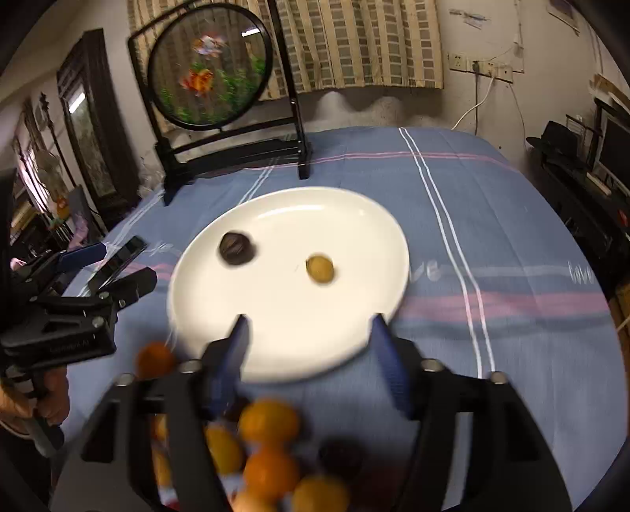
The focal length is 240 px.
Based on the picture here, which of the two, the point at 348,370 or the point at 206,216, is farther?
the point at 206,216

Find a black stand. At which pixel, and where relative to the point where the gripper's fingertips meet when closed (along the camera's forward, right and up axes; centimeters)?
(209, 67), offset (21.2, -20.6, 41.6)

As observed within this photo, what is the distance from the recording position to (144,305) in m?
0.264

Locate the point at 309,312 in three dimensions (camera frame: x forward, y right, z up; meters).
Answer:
(0.220, -0.002, -0.050)

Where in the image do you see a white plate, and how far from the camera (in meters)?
(354, 213), 0.285 meters

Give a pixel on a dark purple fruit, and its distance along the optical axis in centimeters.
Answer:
(235, 247), 27.1 centimeters

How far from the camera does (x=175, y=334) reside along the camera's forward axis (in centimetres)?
22.3

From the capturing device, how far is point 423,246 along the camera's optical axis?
0.244 metres

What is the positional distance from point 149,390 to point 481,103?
4.145 feet

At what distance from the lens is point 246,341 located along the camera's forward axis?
0.106m

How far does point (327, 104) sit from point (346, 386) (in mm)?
1082

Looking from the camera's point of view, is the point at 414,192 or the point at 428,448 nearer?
the point at 428,448

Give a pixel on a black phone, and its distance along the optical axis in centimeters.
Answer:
[118,262], 34.6 centimeters

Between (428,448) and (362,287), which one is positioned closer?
(428,448)

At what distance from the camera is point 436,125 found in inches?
33.84

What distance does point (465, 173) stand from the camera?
328mm

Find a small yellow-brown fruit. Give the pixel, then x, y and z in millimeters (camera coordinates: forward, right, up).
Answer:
(320, 269), at (230, 8, -11)

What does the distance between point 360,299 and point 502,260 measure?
0.545 feet

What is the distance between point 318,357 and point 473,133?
1.146m

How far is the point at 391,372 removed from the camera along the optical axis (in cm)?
8.4

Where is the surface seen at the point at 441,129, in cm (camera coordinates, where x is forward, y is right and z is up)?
(48.6, 32.6, 32.2)

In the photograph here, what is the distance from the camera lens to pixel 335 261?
25.6 cm
